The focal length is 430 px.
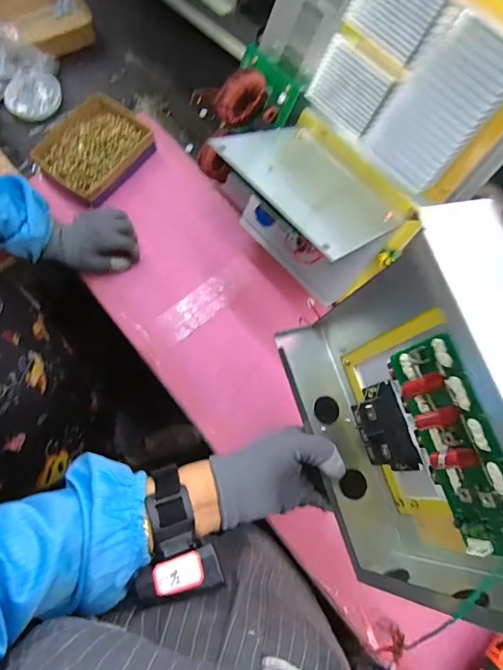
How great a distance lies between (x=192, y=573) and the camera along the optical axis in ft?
1.124

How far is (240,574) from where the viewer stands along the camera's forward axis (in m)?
0.404

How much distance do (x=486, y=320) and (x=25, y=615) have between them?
1.135ft

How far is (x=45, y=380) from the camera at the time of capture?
2.149ft

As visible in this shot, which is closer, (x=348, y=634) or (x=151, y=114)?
(x=348, y=634)

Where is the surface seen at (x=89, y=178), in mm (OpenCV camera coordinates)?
(-268, -260, 714)

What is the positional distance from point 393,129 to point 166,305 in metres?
0.399

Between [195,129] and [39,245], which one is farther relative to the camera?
[195,129]

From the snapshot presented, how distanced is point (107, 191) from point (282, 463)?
1.839 ft

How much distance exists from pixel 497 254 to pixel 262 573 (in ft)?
1.249

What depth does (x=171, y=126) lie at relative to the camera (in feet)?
2.584

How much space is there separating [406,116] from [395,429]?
0.324 metres

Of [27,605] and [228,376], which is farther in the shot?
[228,376]

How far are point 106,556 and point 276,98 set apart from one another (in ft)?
1.850

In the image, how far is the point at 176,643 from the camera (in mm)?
321

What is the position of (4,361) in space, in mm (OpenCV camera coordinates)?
(-316, 35, 551)

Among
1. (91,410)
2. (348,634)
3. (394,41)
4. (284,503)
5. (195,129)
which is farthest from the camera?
(91,410)

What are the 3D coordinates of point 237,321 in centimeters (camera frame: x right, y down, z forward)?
(-2.3, -2.1, 67.4)

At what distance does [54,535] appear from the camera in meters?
0.309

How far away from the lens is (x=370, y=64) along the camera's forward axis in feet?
1.536

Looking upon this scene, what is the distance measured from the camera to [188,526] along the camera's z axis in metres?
0.355

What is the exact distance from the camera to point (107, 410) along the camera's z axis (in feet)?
3.021

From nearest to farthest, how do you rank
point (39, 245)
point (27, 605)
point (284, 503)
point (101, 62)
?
point (27, 605)
point (284, 503)
point (39, 245)
point (101, 62)
